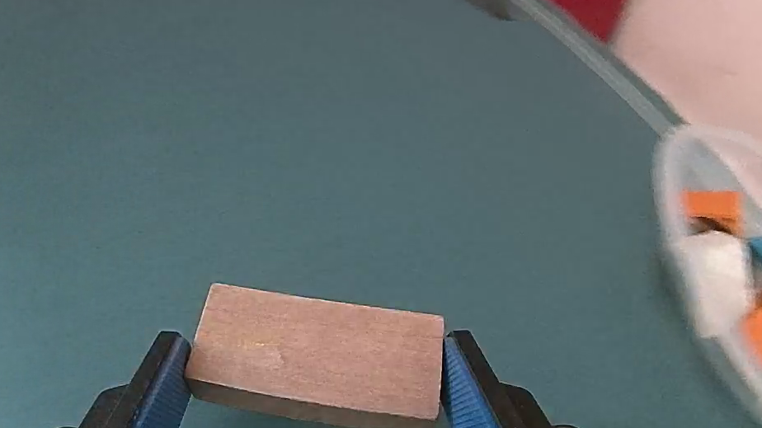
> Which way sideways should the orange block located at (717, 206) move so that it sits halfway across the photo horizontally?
left
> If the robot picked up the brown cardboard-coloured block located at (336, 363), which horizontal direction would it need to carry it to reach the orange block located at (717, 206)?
right
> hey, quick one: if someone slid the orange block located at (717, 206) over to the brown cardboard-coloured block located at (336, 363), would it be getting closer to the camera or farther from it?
closer
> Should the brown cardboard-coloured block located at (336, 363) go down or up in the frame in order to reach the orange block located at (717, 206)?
up
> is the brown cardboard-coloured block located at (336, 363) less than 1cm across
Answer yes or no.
no
